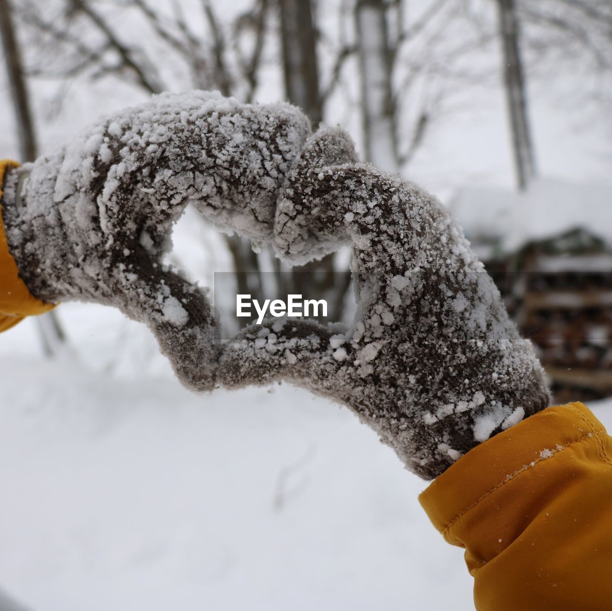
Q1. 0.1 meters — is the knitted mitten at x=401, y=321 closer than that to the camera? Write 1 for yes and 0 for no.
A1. 0

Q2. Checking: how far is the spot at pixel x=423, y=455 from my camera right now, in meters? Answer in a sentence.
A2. The spot at pixel x=423, y=455 sits 0.297 meters from the camera.

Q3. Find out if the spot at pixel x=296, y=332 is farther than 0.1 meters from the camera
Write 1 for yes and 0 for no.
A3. 1

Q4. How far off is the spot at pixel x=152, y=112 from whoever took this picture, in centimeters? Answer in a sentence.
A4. The spot at pixel x=152, y=112 is at a depth of 29.3 centimeters.

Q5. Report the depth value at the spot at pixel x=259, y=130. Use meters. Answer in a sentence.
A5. From the lens, the spot at pixel x=259, y=130 is about 0.288 meters away.

